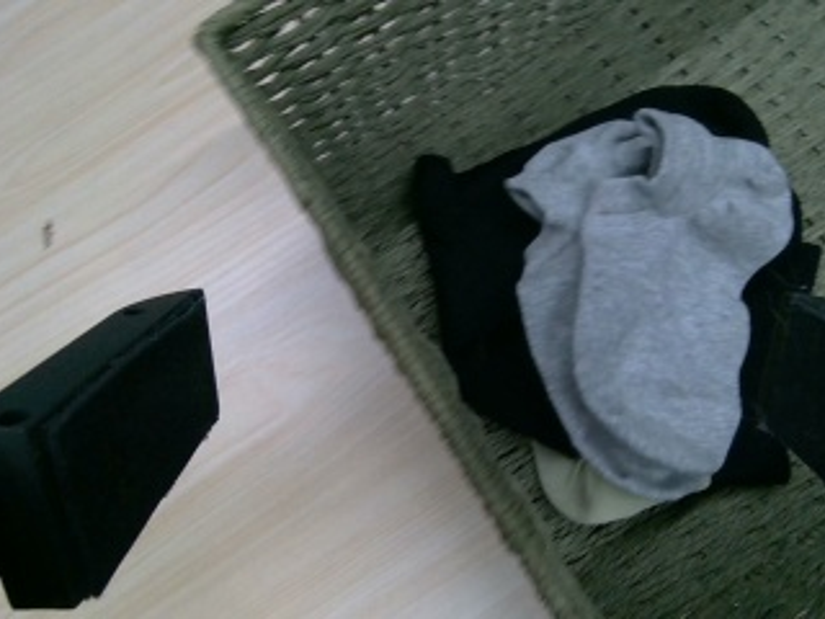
A straight line from the basket weave at [369, 83] to the light grey ankle sock at [663, 197] would be 0.126 meters long.
To grasp the light grey ankle sock at [663, 197], the gripper must open about 0.090 meters.
A ruler laid along the light grey ankle sock at [663, 197] would read about 0.130 meters.
